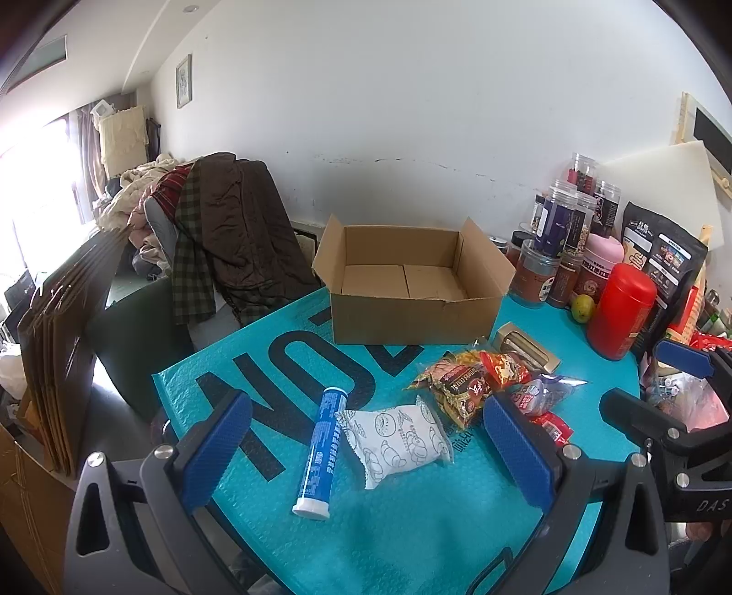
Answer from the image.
(1) What distance is the spot at pixel x=216, y=172 from the camera at? Answer in a sentence.
Solution: Its depth is about 27.5 inches.
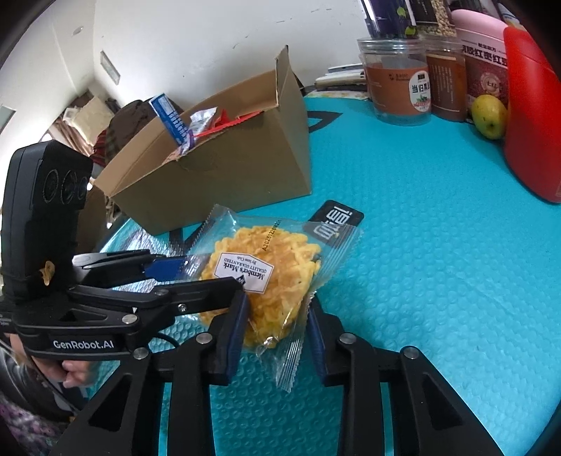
(2) What distance is the spot at pixel x=338, y=194 from the camera at? Answer in a sentence.
Solution: Its depth is about 7.1 inches.
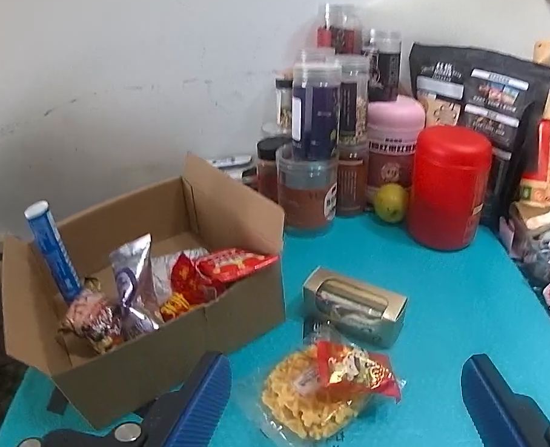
(3) What distance is the spot at pixel x=244, y=212 from the camera at? Answer in a sentence.
Solution: Its depth is about 15.2 inches.
